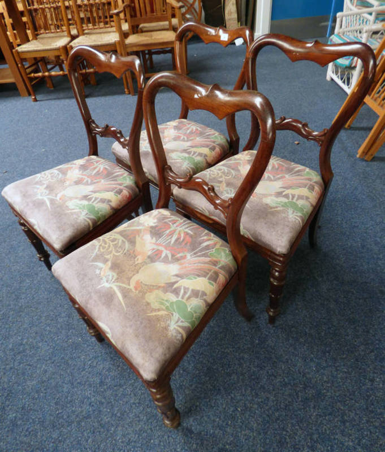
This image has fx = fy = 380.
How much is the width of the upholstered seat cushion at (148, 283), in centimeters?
approx. 40.6 cm
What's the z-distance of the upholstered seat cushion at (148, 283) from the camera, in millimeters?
approx. 975 mm
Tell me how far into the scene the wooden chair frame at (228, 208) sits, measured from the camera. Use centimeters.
approx. 99.5 cm
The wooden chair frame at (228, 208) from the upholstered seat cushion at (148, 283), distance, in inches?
approx. 11.2 in
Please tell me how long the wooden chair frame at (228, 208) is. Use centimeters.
approx. 85.5 cm
